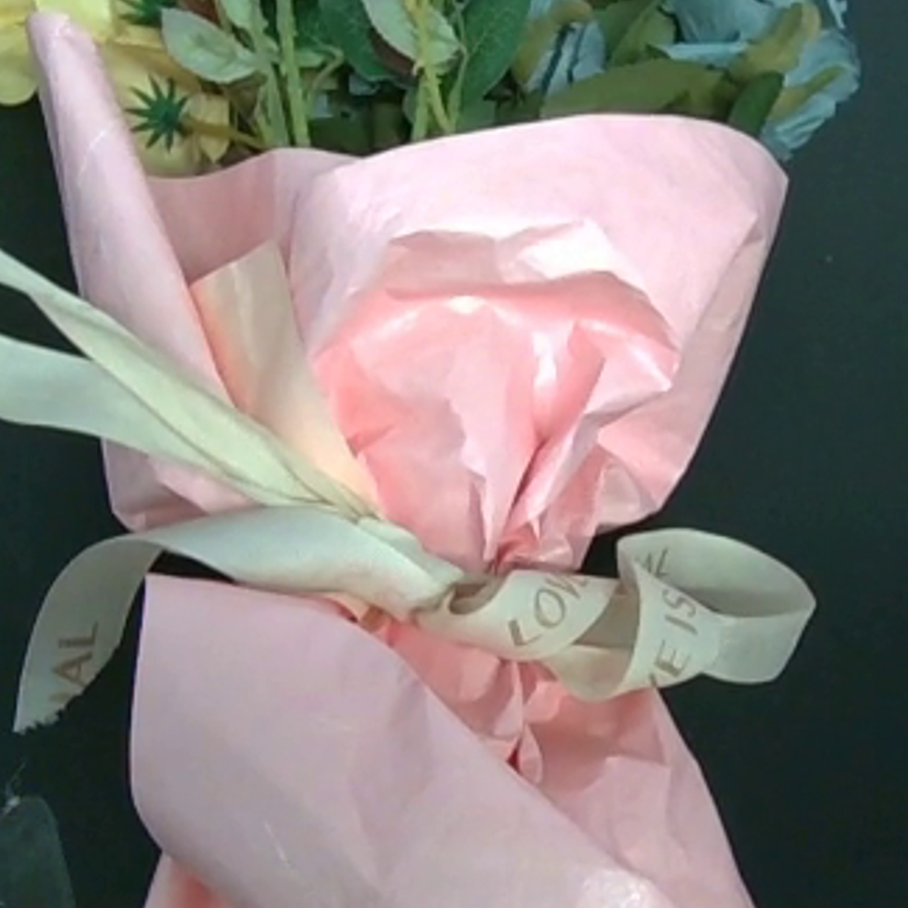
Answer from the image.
to avoid bumping into the cream ribbon at pixel (297,548), should the gripper go left or right? Right.
What's the sideways direction that gets the gripper clear of the stem at pixel (286,1)? Right.
So if the arm pushes the gripper 20 cm forward, do the fingertips end up past the stem at pixel (286,1) or not? No.
